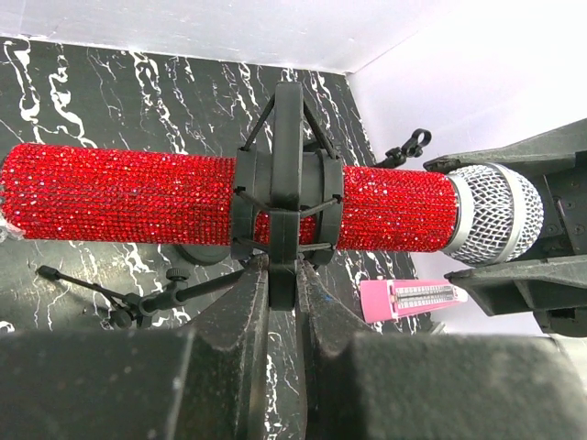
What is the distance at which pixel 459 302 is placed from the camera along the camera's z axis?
2.238 ft

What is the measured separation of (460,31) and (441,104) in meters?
0.161

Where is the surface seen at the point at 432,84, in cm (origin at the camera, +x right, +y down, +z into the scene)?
(35.9, -34.1, 87.9)

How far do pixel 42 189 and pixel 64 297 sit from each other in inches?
13.29

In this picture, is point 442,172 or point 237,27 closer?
point 442,172

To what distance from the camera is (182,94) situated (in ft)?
1.947

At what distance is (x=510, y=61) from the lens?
0.771 metres

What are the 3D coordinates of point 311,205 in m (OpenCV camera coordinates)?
(0.009, -0.006, 0.135)

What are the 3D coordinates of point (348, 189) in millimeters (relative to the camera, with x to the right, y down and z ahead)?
(26, -14, 148)

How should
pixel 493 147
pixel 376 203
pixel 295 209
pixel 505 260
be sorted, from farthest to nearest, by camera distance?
pixel 493 147 > pixel 505 260 > pixel 376 203 > pixel 295 209

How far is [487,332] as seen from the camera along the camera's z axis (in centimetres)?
93.4

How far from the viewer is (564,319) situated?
0.291 metres

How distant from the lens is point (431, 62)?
0.869 meters

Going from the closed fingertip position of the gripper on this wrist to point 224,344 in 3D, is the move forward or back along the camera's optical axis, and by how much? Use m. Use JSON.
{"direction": "back", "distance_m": 0.083}

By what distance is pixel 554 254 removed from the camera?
0.715 ft

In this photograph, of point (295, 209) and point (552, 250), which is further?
point (552, 250)

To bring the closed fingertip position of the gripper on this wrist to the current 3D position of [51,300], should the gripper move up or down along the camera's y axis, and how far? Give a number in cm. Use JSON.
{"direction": "down", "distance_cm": 6.9}

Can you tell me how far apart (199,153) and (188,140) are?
0.086 feet

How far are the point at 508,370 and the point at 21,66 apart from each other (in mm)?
572

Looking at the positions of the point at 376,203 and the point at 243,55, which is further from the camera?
the point at 243,55

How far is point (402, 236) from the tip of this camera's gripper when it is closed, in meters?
0.054

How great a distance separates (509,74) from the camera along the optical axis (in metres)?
0.777

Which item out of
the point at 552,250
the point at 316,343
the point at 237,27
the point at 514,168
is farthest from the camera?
the point at 237,27

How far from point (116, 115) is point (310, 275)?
19.34 inches

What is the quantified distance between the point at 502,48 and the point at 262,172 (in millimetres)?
874

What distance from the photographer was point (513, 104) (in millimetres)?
783

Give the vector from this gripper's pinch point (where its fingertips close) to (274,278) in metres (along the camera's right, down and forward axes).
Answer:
(-0.002, 0.001, -0.025)
